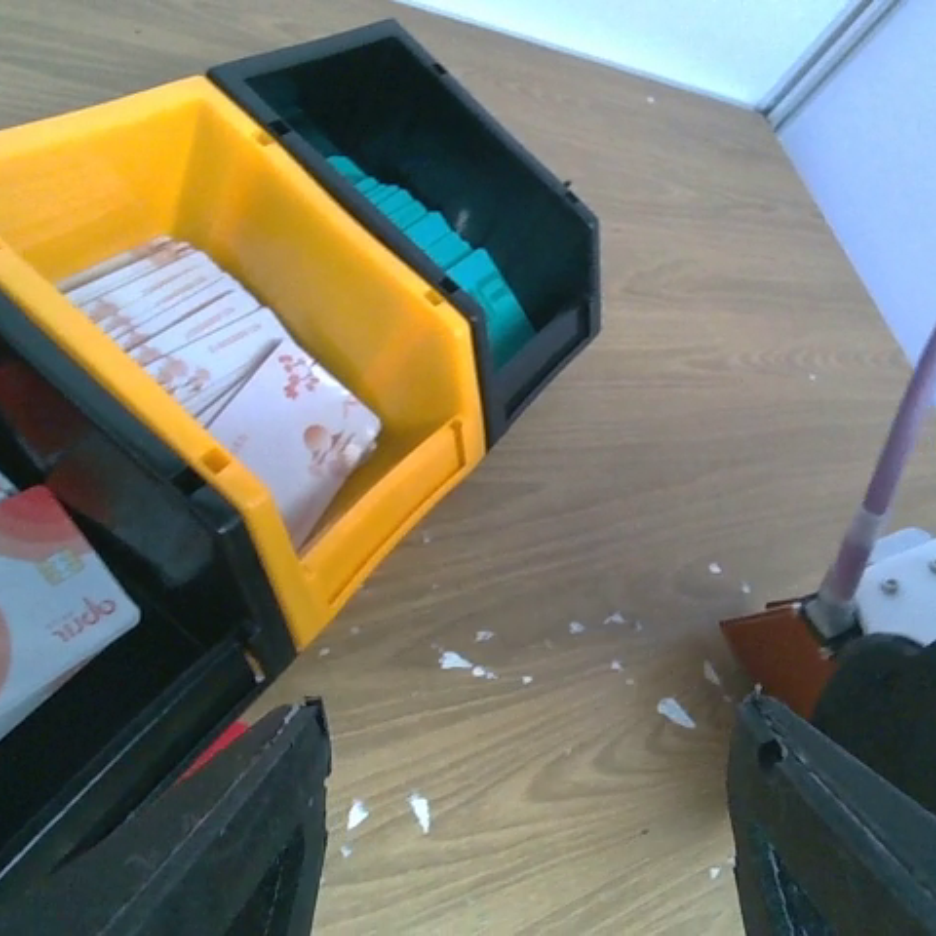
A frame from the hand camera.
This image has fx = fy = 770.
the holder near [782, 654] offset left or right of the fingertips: Right 11.8 centimetres
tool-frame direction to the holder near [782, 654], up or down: Down
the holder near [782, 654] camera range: 34.6 centimetres
